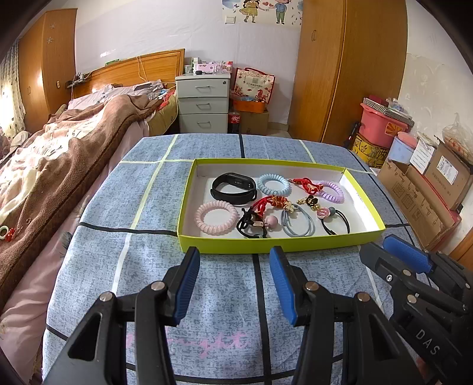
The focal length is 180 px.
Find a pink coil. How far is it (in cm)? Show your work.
Pixel: (214, 230)
Opposite edges: (196, 224), (236, 210)
Size in the image = √((236 - 196)² + (224 - 210)²) = 42 px
True size ≈ 5.3 cm
Distance = focal length · true size / size in the image = 180 · 5.3 / 42 = 22.7 cm
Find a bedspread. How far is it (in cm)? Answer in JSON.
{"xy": [235, 332], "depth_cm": 13.8}
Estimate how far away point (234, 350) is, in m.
0.124
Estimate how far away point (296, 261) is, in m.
0.194
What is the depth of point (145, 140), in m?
0.393
